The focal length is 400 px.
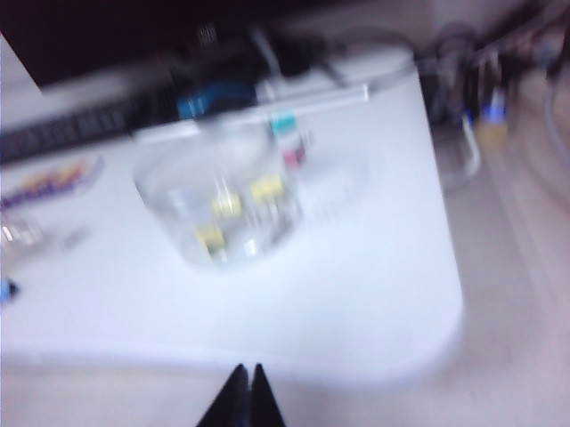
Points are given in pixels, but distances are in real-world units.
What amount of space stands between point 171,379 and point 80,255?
13.6 centimetres

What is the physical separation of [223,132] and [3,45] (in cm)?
55.2

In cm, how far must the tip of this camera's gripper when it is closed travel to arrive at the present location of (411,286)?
14.2

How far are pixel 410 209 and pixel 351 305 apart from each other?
0.083 meters

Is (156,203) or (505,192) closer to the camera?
(156,203)

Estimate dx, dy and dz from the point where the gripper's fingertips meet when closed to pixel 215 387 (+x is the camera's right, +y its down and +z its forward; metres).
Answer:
(-0.041, 0.080, 0.176)

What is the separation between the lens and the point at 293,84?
1.701ft

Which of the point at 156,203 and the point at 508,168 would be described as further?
the point at 508,168

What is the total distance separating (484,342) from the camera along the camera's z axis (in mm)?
241

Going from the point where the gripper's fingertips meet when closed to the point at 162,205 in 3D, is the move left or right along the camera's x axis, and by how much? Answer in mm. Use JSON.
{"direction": "left", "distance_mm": 69}

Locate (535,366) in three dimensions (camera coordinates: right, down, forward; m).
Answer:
(0.134, 0.085, 0.222)

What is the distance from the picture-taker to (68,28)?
491mm

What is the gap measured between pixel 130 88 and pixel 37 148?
164mm

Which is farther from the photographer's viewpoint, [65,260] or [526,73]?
[526,73]

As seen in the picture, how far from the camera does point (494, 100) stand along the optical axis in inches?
16.58

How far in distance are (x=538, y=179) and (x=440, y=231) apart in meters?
0.156

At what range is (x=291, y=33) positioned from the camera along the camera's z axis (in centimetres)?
55.2

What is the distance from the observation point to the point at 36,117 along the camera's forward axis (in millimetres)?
704

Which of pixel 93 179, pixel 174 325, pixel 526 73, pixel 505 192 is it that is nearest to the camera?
pixel 174 325

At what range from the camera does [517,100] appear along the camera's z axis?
43.2 centimetres

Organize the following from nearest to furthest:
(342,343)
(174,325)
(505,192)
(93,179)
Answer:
(342,343)
(174,325)
(505,192)
(93,179)

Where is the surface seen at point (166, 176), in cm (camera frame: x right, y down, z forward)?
(-9.3, -2.7, 30.5)

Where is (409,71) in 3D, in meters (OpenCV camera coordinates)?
(0.129, -0.153, 0.442)

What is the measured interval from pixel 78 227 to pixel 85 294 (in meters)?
0.111

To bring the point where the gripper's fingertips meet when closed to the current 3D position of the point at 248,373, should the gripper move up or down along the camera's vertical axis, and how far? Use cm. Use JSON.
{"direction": "down", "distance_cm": 4.4}

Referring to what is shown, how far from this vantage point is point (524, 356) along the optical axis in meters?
0.228

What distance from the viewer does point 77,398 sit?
0.301 m
